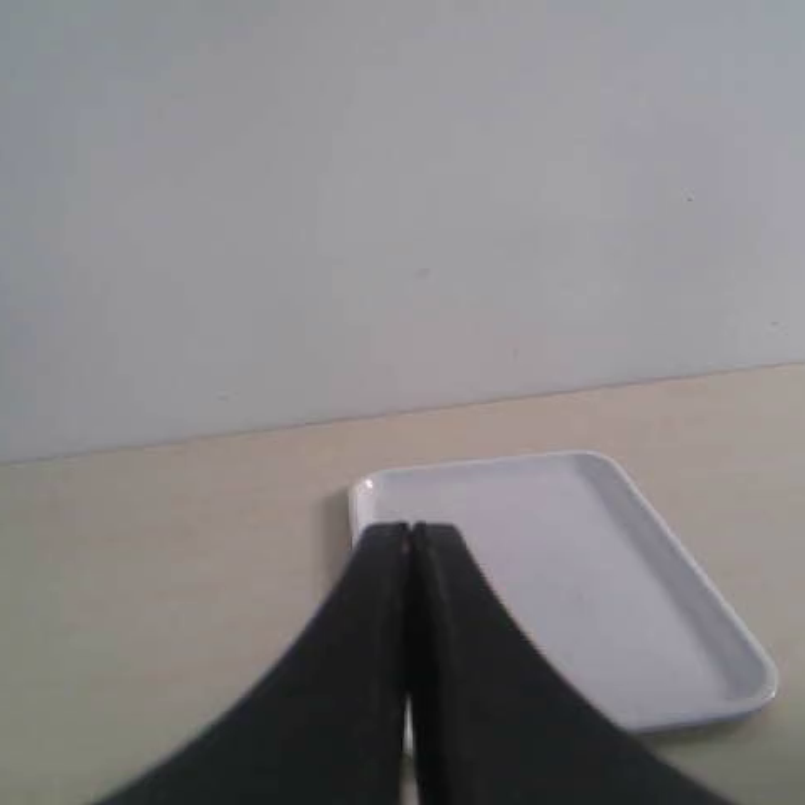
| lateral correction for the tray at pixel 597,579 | right |
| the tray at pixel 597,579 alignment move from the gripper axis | right by 11.0 cm; down by 22.0 cm |
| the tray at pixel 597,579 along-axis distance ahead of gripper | 31.5 cm |
